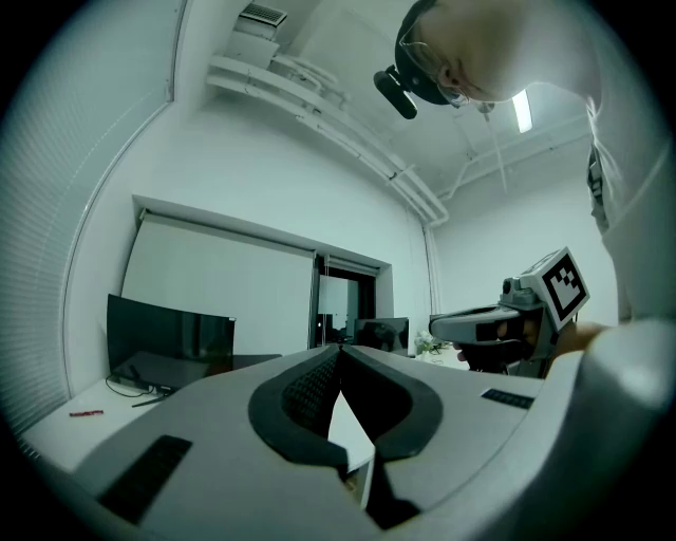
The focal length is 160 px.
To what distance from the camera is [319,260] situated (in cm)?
151.9

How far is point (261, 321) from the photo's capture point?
1032mm

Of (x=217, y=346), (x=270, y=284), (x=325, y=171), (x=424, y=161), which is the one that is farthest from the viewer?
(x=424, y=161)

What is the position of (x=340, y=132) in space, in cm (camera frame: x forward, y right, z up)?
(130.1, 3.6, 136.2)

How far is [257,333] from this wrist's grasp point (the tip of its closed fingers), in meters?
1.12

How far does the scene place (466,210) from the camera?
2306mm

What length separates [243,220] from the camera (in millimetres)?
943

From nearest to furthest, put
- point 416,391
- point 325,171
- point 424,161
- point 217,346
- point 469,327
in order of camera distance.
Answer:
point 416,391
point 469,327
point 217,346
point 325,171
point 424,161

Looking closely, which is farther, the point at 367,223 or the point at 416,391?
the point at 367,223

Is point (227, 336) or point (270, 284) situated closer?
point (227, 336)

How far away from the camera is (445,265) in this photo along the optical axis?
2.51m

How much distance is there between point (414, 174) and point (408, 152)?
2.348 feet

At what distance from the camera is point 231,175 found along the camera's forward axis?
36.83 inches

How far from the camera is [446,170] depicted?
2.30 meters

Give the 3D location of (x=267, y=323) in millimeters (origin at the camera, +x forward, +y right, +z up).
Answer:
(1055, -494, -390)

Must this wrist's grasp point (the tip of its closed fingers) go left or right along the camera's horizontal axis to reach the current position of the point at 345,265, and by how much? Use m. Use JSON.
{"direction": "right", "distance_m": 0.083}

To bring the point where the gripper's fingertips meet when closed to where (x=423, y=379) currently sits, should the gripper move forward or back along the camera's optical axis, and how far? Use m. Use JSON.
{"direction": "back", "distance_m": 0.055}

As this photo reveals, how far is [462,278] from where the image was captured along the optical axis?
2.26 m

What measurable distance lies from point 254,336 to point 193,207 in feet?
3.05

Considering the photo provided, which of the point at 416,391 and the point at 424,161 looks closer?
the point at 416,391

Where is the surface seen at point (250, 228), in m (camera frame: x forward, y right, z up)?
(1.034, -0.610, 0.288)

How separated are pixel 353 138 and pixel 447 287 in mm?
2640

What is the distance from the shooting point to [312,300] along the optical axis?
4.317 ft

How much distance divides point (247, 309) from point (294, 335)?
397 mm

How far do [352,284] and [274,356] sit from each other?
1.10 metres

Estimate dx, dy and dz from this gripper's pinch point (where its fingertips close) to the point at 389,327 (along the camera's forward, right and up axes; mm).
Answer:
(1100, 412, -412)

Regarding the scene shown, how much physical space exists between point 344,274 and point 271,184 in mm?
1085
